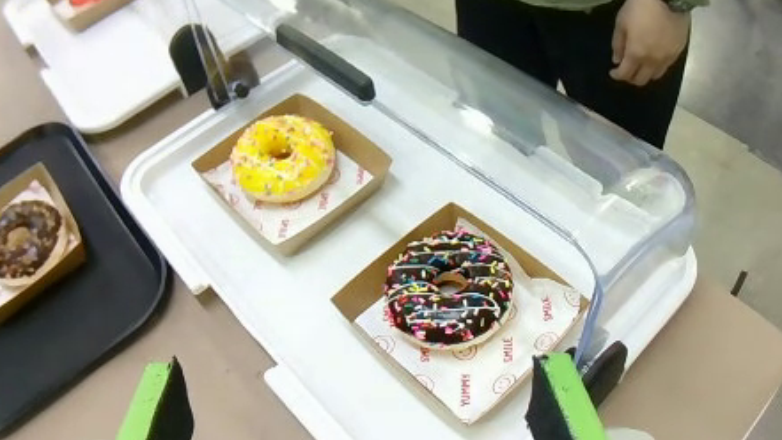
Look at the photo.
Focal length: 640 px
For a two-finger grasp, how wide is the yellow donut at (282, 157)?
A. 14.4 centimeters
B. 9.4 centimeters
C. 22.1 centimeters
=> B
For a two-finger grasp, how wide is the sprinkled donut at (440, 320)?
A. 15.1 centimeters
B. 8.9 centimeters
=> B
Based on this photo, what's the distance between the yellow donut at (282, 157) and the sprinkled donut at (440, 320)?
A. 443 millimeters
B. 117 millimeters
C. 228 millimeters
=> C
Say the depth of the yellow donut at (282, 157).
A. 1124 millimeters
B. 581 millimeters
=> B
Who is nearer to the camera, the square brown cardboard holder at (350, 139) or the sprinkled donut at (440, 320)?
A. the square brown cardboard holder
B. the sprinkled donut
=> B
